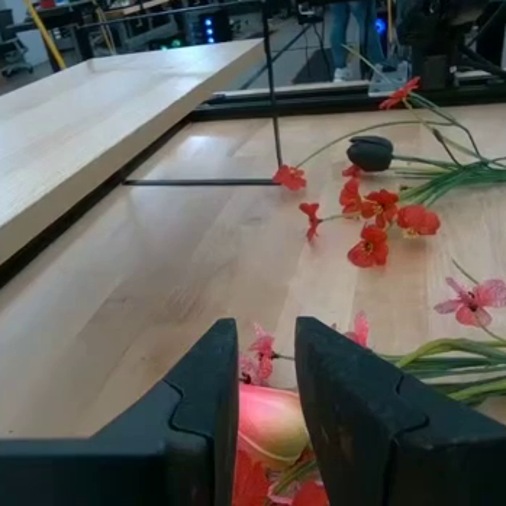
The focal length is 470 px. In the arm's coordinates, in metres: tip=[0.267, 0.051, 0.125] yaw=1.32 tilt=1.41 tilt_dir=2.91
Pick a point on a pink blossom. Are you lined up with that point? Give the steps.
Pink blossom: pixel (268, 422)
Where the gripper would land if it went straight down: below the picture
Gap right in the picture: about -0.001 m
Gap up in the picture: about 0.046 m
Picture right, in the arm's axes = (cos(yaw), sin(yaw)) = (cos(1.32), sin(1.32)) = (0.248, 0.969)
Picture up, in the arm's axes = (-sin(yaw), cos(yaw)) = (-0.969, 0.248)
Move = gap right * picture right + gap up * picture up = -0.001 * (0.248, 0.969) + 0.046 * (-0.969, 0.248) = (-0.045, 0.010) m
New position = tip + move = (0.267, 0.051) + (-0.045, 0.010) = (0.222, 0.061) m
Distance to move = sqrt((-0.045)^2 + 0.010^2) = 0.046 m
Lined up (within 0.02 m)? 0.046 >= 0.02, so no
